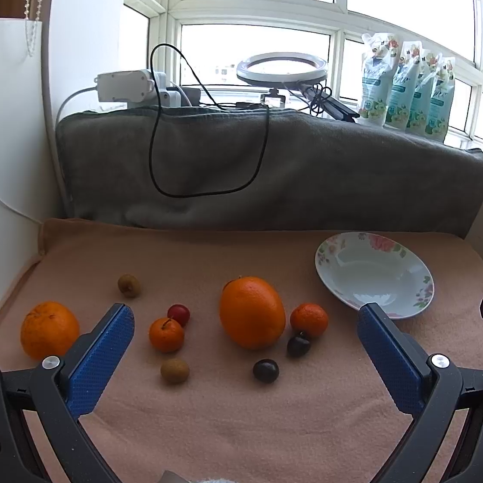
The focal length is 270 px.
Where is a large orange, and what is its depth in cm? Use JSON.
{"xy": [252, 312], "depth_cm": 23.9}
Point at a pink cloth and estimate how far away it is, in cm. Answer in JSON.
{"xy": [314, 434], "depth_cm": 17.4}
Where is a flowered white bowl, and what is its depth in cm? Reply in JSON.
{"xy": [364, 267], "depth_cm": 36.5}
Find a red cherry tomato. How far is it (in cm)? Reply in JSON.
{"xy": [178, 312], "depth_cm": 27.4}
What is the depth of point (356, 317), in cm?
29.5
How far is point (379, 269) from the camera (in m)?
0.36
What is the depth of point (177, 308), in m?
0.28
